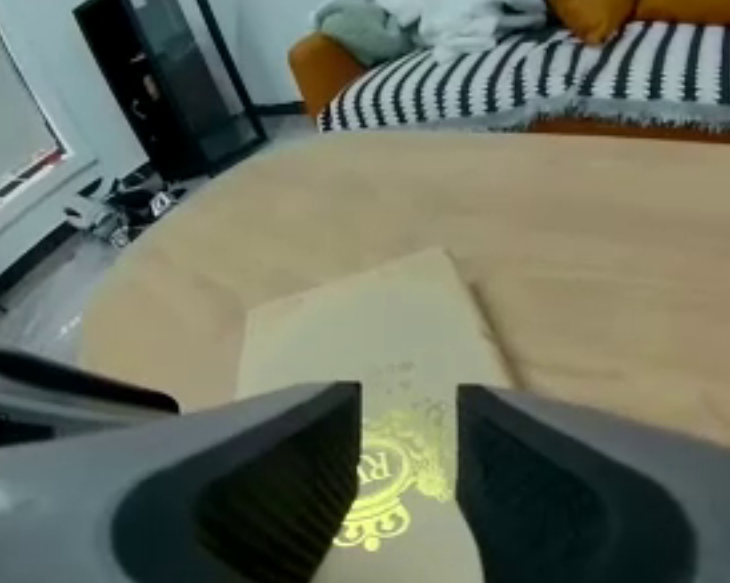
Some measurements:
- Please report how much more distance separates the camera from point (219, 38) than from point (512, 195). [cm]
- 128.9 centimeters
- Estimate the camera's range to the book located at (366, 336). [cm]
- 25.5 centimeters
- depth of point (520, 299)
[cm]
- 28.2 centimeters
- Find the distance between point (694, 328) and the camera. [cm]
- 21.2 centimeters
